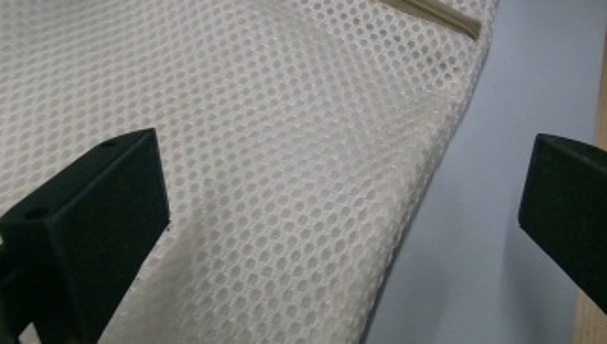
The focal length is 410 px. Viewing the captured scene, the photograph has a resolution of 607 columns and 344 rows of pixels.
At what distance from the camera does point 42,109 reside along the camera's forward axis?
0.408 ft

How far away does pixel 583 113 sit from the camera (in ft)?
0.456

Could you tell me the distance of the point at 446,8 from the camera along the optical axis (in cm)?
14.1

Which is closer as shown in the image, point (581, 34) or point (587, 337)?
point (587, 337)

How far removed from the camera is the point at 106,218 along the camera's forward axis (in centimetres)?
7.1

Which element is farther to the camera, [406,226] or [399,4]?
[399,4]

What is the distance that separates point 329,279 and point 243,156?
4.4 centimetres

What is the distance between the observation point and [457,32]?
0.138 metres

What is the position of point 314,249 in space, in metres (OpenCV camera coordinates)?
(0.003, 0.021, 0.111)

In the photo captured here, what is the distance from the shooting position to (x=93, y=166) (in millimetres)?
73

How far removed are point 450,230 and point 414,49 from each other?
62 mm

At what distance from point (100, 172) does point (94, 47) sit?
0.082 metres

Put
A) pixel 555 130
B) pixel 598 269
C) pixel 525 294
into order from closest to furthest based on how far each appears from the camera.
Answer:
1. pixel 598 269
2. pixel 525 294
3. pixel 555 130

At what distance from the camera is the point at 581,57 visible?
0.490 ft

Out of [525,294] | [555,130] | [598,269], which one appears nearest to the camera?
[598,269]

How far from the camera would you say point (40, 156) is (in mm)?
118

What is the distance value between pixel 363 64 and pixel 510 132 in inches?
2.16

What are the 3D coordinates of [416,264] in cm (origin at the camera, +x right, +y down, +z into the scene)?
(3.2, 2.6, 11.6)

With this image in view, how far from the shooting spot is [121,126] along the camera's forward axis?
0.124 m

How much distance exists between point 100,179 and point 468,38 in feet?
0.406

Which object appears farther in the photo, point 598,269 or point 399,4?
point 399,4

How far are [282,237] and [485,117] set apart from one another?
8.1 cm

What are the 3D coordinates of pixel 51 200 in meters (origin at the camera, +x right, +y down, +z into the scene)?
(-0.039, 0.004, 0.064)
